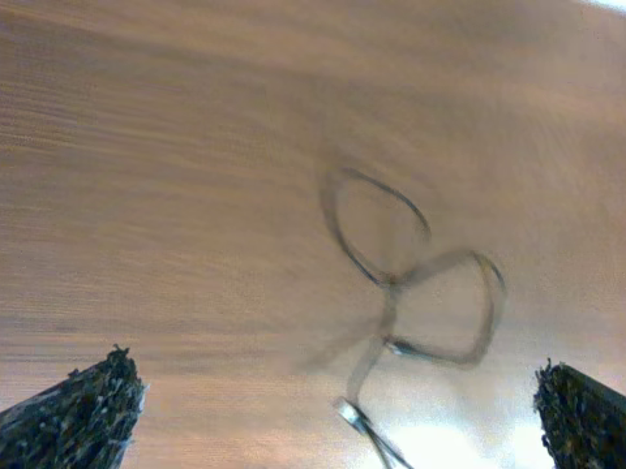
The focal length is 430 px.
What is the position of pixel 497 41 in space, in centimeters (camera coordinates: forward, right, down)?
(43.8, 19.9, -20.9)

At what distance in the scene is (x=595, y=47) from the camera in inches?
18.20

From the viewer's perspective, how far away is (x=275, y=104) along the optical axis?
1.282ft

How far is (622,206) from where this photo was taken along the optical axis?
1.498 feet

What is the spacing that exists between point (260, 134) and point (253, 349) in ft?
0.626

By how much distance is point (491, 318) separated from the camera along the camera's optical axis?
1.370ft

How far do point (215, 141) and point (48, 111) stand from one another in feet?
0.427

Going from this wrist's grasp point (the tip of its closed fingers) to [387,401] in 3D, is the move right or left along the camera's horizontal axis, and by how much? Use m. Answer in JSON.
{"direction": "right", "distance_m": 0.064}

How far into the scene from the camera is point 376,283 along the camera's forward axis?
398mm

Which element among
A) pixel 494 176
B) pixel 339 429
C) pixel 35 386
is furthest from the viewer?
pixel 494 176

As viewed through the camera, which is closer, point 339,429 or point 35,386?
point 35,386

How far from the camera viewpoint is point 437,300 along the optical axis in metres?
0.408

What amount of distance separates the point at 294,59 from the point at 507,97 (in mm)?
230

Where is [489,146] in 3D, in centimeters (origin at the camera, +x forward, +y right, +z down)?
(42.8, 18.5, -9.2)

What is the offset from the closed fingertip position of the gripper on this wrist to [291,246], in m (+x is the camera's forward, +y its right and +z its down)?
(0.291, -0.026, -0.023)

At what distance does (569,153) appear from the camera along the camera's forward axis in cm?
44.7

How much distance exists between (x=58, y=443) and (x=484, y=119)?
0.448 metres

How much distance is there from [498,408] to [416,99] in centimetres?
32.4

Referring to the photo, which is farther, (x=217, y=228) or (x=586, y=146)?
(x=586, y=146)

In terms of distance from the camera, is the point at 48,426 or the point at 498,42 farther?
the point at 498,42

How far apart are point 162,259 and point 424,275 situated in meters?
0.239

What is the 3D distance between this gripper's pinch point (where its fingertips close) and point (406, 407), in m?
0.339

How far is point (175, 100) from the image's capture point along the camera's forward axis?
1.231 ft

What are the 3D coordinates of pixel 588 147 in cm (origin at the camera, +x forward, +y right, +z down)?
(45.2, 31.3, -9.9)

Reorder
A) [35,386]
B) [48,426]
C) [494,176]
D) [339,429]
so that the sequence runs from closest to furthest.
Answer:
[48,426] → [35,386] → [339,429] → [494,176]

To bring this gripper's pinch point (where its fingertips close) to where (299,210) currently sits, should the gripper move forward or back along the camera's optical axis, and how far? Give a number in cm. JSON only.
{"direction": "forward", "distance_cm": 29.4}

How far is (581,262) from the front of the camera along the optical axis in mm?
441
